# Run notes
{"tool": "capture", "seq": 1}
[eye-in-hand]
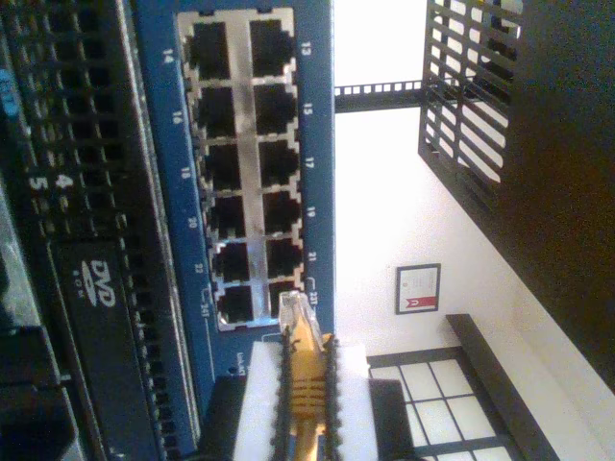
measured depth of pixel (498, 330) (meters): 5.7
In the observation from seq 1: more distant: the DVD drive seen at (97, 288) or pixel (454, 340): pixel (454, 340)
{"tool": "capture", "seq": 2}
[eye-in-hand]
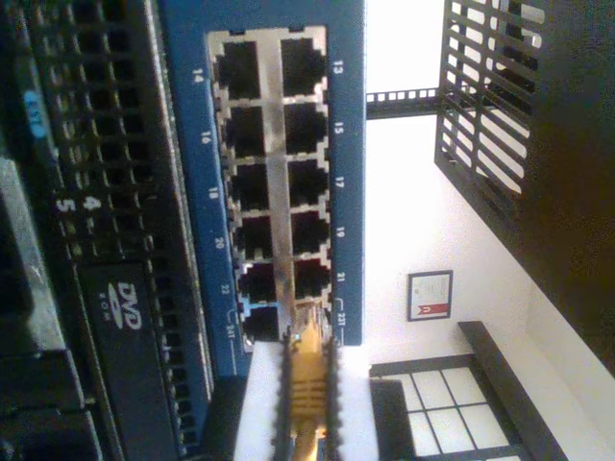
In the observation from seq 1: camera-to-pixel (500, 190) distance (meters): 0.4
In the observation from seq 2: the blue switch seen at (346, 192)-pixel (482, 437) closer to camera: blue switch seen at (346, 192)
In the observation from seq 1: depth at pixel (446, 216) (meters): 5.0
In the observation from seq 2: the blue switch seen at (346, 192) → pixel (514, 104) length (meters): 0.3
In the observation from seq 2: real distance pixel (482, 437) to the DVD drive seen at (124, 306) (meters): 5.0
